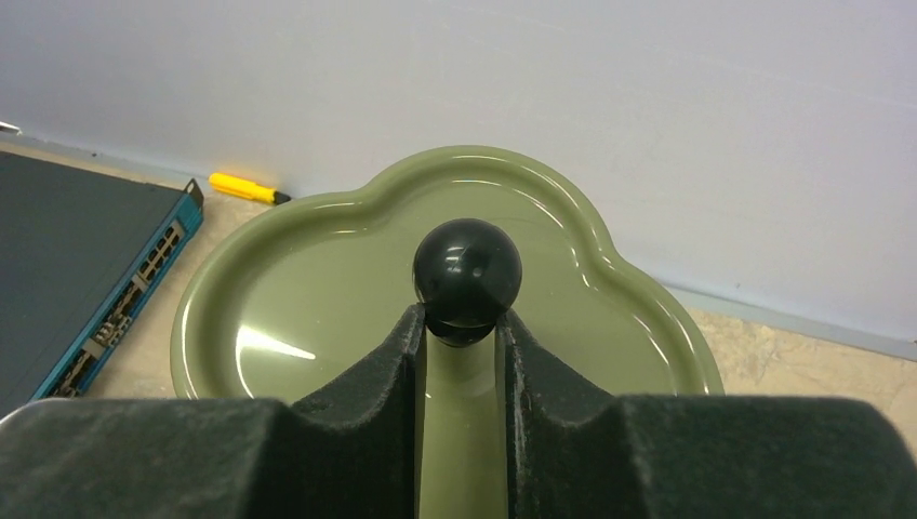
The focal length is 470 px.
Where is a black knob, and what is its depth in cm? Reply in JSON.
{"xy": [467, 270], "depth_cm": 12.5}
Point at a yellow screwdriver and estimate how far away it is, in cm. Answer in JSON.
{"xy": [247, 187], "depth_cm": 53.0}
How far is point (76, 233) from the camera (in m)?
0.426
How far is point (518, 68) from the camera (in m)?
0.370
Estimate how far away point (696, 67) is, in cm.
34.0
